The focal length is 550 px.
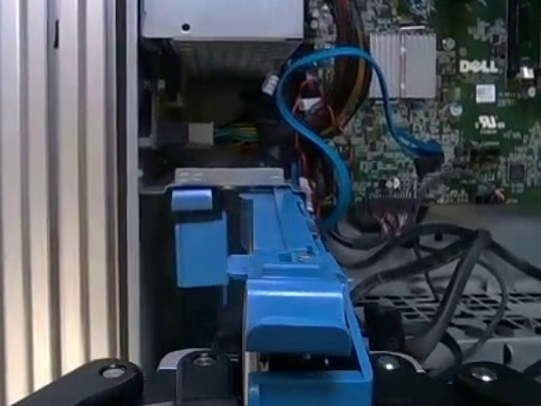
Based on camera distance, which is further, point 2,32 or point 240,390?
point 2,32

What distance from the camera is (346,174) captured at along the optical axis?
0.870 feet

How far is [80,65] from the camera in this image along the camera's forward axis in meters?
0.351

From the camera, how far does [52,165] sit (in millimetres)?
355

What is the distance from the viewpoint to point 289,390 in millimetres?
107

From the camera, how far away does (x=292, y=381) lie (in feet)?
0.353

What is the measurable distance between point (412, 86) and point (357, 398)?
0.283 meters

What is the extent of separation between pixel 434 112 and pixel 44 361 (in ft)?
1.017

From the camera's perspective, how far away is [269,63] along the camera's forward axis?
26.7 cm

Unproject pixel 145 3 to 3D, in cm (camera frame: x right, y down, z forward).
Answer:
(-4.7, -7.5, 19.8)

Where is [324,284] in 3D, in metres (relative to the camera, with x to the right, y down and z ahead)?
(0.012, 0.018, 0.122)

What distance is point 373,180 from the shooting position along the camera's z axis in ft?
1.204

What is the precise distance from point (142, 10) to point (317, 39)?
14.9 centimetres

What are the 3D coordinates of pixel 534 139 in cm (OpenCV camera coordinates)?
(17.9, -4.3, 37.8)

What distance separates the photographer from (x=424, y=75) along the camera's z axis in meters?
0.355

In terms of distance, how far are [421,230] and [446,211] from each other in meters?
0.024

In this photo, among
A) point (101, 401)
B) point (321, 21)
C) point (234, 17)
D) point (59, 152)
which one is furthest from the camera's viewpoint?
point (59, 152)

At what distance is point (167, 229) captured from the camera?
230 mm

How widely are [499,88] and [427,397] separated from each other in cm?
31.2

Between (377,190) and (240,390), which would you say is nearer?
(240,390)

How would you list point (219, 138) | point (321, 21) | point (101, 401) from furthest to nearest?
1. point (321, 21)
2. point (219, 138)
3. point (101, 401)

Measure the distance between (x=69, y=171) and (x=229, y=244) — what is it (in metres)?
0.178
